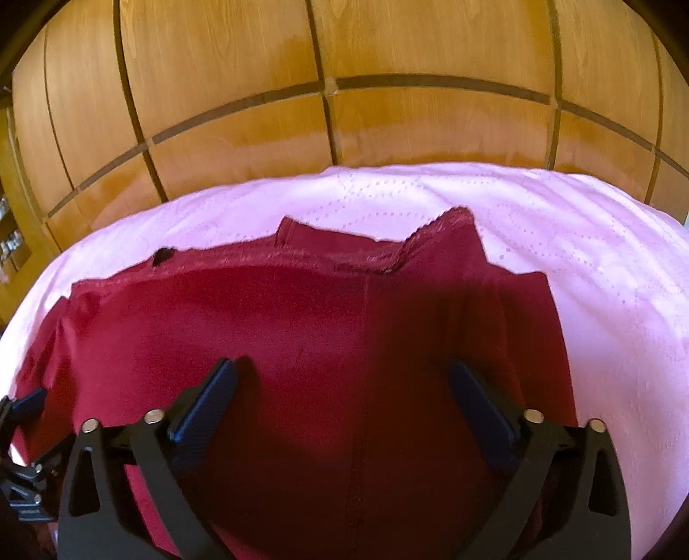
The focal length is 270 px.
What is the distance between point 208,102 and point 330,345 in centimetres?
43.2

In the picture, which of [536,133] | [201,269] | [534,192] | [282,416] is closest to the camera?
[282,416]

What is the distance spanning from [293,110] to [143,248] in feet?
0.953

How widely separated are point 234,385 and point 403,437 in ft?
0.244

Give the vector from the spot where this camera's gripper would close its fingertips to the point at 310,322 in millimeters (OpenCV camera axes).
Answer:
(-18, -20, 2)

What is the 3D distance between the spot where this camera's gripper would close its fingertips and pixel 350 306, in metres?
0.028

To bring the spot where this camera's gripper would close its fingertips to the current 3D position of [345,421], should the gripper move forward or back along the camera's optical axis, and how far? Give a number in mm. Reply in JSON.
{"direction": "back", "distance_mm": 31}

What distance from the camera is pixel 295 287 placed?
145 millimetres

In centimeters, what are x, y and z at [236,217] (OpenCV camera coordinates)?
(-12.5, -8.2, 28.2)

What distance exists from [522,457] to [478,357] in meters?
0.060

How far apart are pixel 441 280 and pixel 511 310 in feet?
0.143

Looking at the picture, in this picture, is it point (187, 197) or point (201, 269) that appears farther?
point (187, 197)

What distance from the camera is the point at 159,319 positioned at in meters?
0.139

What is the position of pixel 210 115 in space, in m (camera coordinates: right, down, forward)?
(-0.219, -0.283, 0.328)

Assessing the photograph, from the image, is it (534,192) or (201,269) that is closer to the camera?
(201,269)

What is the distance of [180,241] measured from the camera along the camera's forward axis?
27.1 centimetres

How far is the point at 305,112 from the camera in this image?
1.083 feet

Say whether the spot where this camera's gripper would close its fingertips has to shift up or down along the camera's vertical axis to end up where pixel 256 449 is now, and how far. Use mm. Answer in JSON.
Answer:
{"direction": "down", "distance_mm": 30}

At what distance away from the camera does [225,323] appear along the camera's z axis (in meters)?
0.134

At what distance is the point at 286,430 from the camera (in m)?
0.098

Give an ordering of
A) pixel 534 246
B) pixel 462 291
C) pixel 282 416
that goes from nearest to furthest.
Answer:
pixel 282 416 → pixel 462 291 → pixel 534 246

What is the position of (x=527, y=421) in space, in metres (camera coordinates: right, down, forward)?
(0.056, 0.041, 0.061)

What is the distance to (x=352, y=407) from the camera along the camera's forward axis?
0.102 metres

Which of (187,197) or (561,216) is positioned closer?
(561,216)

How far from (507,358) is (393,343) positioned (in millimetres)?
54

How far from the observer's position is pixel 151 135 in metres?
0.341

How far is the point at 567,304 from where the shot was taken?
148mm
